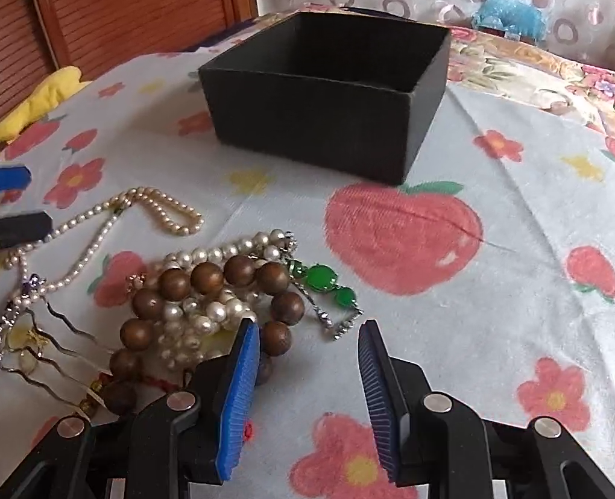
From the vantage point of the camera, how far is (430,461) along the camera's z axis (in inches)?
2.58

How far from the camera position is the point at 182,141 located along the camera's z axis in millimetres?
251

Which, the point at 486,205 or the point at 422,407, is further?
the point at 486,205

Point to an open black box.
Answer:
[329,111]

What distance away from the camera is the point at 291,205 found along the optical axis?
196mm

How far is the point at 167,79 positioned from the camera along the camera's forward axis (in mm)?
338

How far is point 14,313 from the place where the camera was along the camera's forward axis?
0.151m

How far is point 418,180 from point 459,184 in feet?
0.080

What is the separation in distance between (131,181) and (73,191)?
51 mm

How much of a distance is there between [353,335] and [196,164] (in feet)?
0.499

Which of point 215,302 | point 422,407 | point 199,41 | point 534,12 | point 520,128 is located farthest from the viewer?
point 534,12

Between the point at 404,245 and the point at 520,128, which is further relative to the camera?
the point at 520,128

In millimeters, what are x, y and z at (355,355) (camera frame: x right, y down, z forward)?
(19, 41, 140)

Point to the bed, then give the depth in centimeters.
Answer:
(522, 268), 15.7 centimeters

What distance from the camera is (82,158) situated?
25.8 centimetres

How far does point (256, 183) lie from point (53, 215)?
149 millimetres

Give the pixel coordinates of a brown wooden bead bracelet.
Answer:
(202, 298)

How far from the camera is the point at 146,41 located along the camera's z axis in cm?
91.7

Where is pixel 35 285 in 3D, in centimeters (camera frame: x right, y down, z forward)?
(-14.3, 2.0, 15.7)

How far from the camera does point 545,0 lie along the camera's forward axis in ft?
4.198
